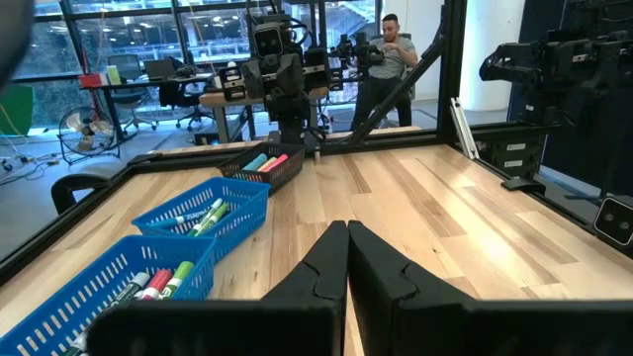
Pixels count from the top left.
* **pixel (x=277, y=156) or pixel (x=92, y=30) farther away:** pixel (x=92, y=30)
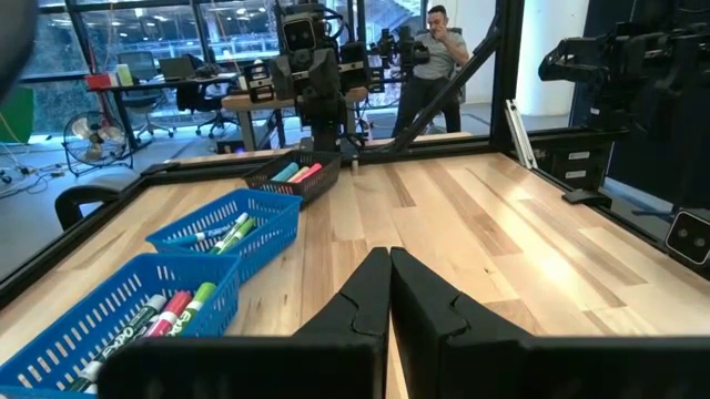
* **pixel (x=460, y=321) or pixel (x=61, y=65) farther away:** pixel (x=61, y=65)
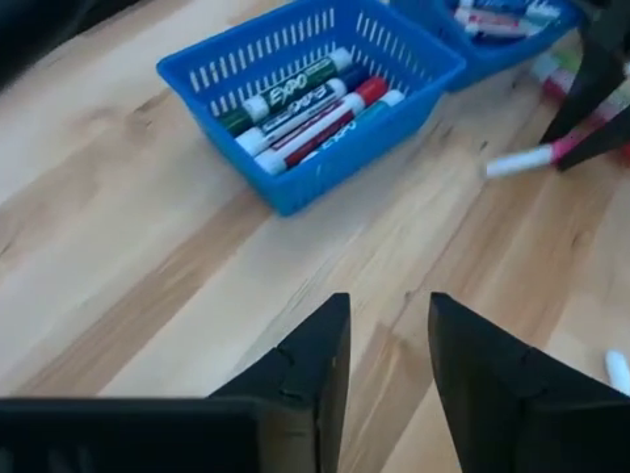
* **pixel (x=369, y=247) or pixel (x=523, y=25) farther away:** pixel (x=523, y=25)
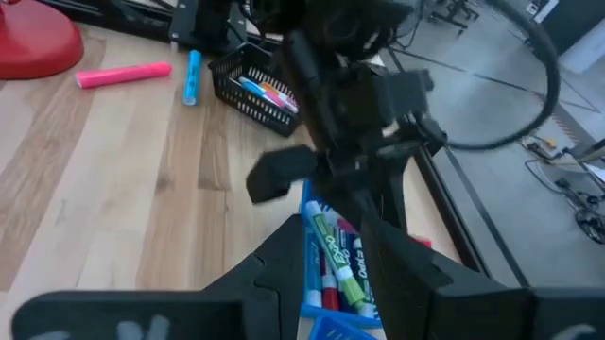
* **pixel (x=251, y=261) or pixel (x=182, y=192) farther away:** pixel (x=182, y=192)
